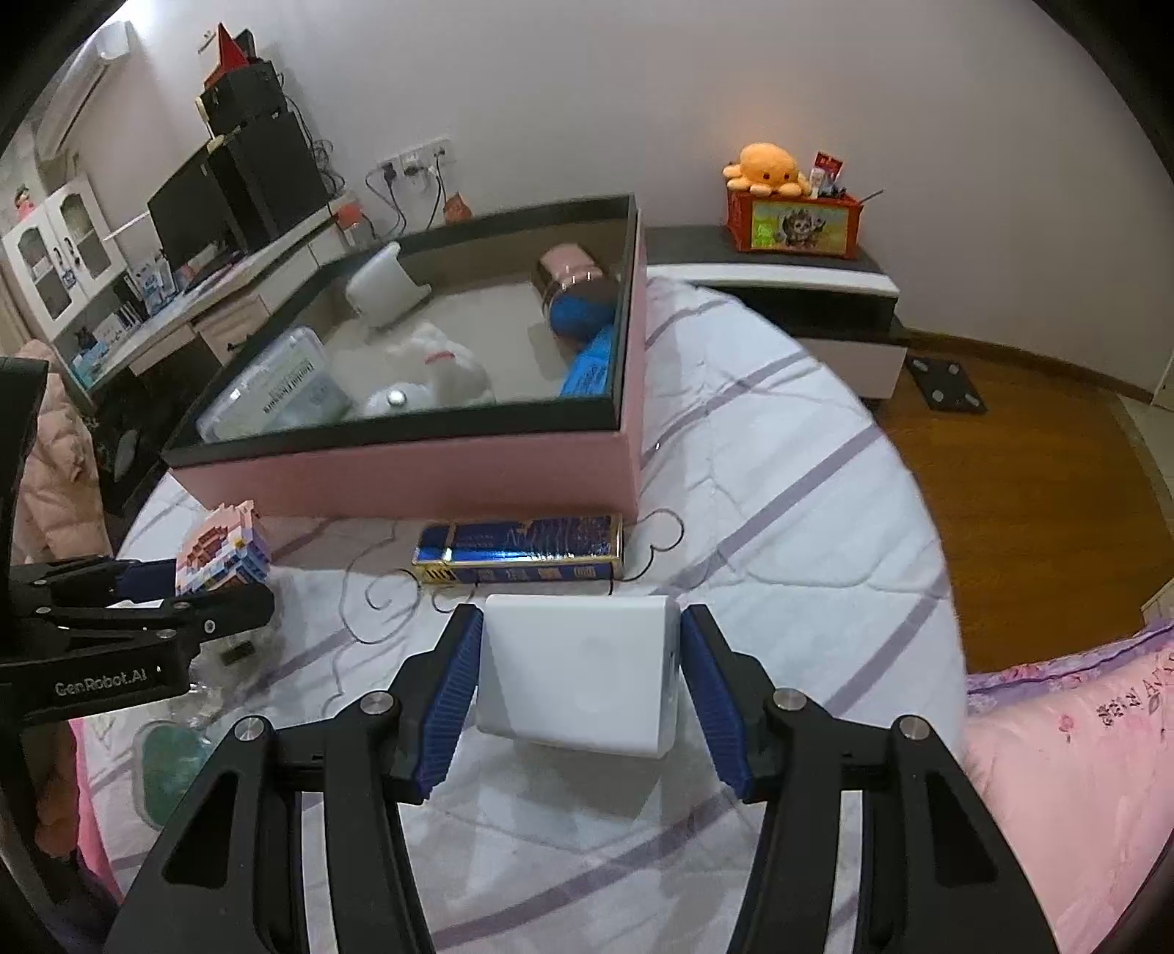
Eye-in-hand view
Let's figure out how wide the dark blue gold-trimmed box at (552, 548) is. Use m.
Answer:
Approximately 0.022 meters.
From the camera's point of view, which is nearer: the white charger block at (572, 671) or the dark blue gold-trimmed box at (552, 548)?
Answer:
The white charger block.
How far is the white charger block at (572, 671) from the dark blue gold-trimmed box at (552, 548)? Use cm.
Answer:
Approximately 6.6 centimeters.
